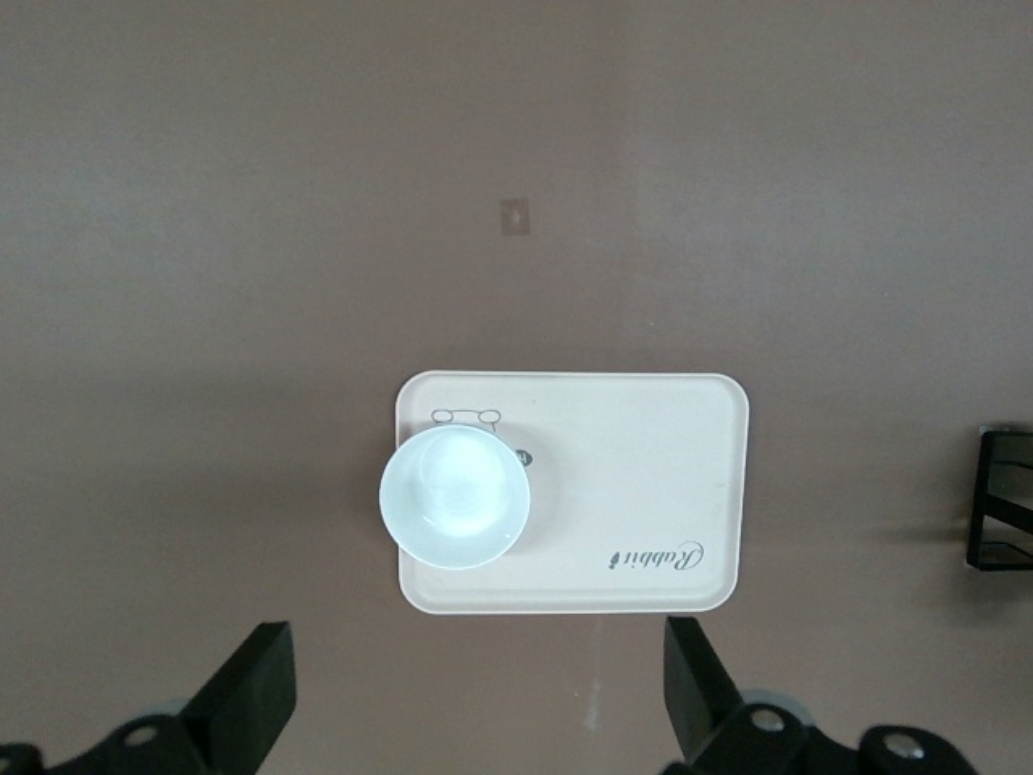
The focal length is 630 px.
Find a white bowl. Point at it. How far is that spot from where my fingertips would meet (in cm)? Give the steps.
Where the fingertips would meet: pixel (482, 631), depth ≈ 16.4 cm
White bowl: pixel (454, 485), depth ≈ 53.7 cm
Forward = object depth - fingertip depth = 53.7 - 16.4 = 37.3 cm
Right of the fingertips ≈ -4.7 cm
Down from the fingertips ≈ 1.5 cm
Straight-line distance = √(forward² + right² + down²) = √(37.3² + (-4.7)² + 1.5²) = 37.6 cm
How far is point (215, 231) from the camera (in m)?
0.52
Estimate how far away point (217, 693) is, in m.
0.12
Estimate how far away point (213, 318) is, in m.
0.53
